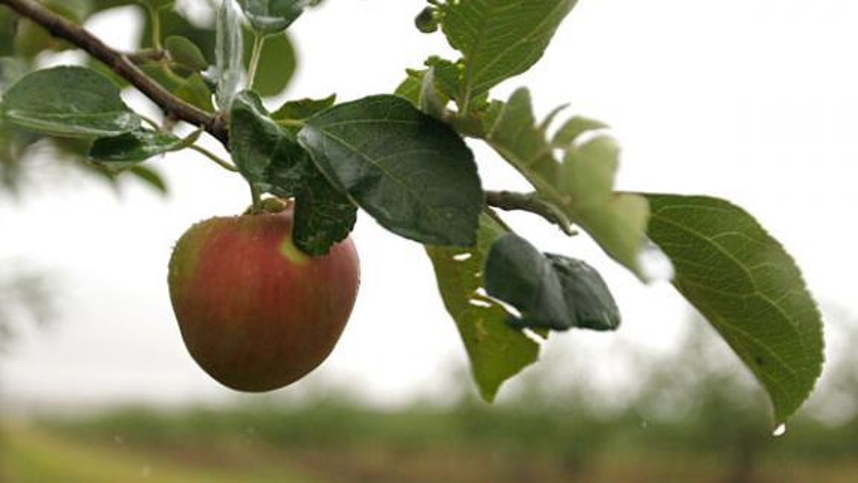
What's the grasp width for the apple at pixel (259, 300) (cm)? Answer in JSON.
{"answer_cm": 7.3}

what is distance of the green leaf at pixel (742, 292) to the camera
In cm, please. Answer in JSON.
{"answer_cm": 61.8}

